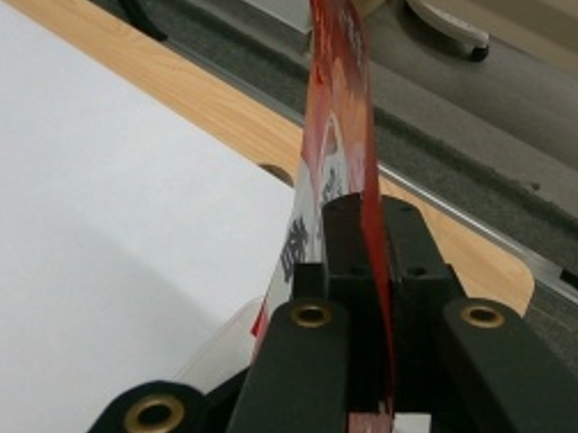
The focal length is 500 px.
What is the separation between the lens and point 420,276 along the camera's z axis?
80mm

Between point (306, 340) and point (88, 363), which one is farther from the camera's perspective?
point (88, 363)

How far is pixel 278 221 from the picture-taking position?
405 mm

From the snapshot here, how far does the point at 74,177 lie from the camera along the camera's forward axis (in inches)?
15.90

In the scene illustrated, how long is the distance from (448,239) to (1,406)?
353mm

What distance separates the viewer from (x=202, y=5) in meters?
1.704

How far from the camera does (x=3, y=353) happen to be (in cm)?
31.3

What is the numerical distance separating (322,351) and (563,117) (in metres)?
1.819

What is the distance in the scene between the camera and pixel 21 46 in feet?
1.623

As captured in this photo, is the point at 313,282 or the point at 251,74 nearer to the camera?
the point at 313,282

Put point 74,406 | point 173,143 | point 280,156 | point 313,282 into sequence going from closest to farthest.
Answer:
point 313,282 → point 74,406 → point 173,143 → point 280,156

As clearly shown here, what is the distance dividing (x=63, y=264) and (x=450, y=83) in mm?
1531

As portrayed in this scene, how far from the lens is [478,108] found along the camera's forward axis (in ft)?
5.114

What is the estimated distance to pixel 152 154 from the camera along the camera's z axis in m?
0.430

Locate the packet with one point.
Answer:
[338, 111]

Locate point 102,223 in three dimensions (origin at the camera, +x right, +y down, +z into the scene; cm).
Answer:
(-13.9, 0.5, 38.1)

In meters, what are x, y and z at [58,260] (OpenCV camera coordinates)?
(-0.160, 0.030, 0.358)

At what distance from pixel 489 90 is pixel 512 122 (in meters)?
0.159
